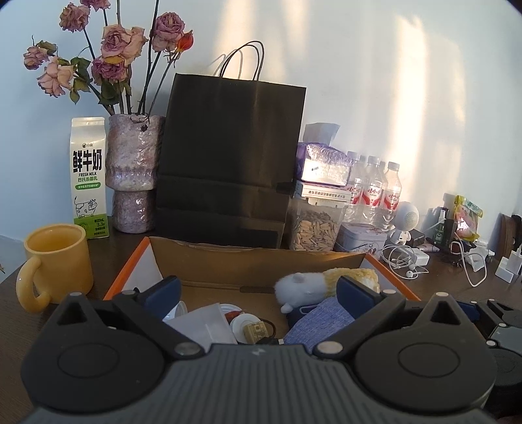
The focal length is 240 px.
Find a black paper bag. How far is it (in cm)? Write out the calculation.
Position in the image: (231, 136)
Opposite edges: (161, 151), (293, 172)
Apparent size = sqrt((293 - 161)^2 + (172 - 151)^2) = 134 px
Physical size: about 25.0 cm
Depth = focal length * physical size / apparent size = 240 * 25.0 / 134 = 44.8 cm
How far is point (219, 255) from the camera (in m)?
0.319
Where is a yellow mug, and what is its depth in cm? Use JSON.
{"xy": [58, 268], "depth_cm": 20.9}
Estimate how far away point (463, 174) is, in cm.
62.4
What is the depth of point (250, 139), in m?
0.429
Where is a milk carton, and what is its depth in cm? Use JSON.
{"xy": [87, 131], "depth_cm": 34.2}
